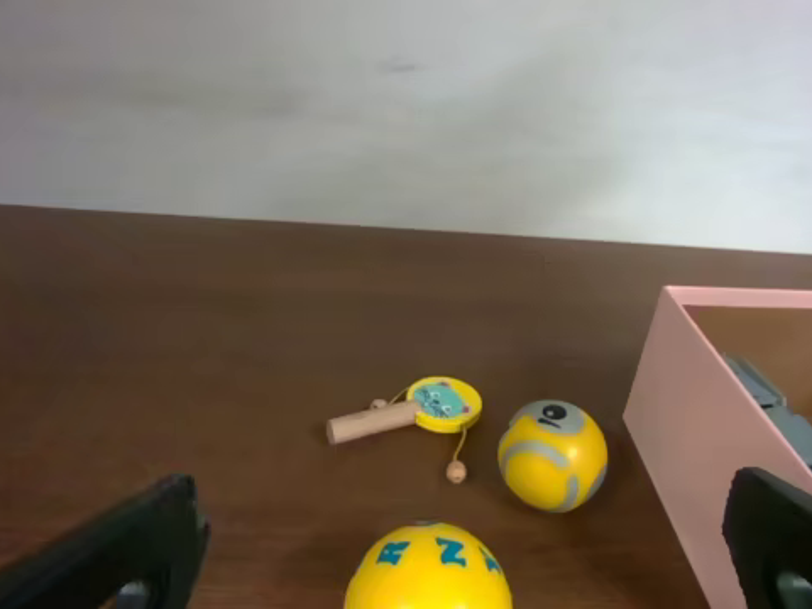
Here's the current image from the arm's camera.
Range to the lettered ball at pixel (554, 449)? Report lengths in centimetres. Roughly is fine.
Approximately 27 centimetres
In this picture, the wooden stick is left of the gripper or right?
Left
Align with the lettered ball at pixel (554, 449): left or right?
Right
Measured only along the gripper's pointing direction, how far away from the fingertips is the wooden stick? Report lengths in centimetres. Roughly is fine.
Approximately 19 centimetres
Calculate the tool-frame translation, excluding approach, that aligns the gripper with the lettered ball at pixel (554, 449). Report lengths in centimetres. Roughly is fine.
Right by 4 centimetres, down by 11 centimetres
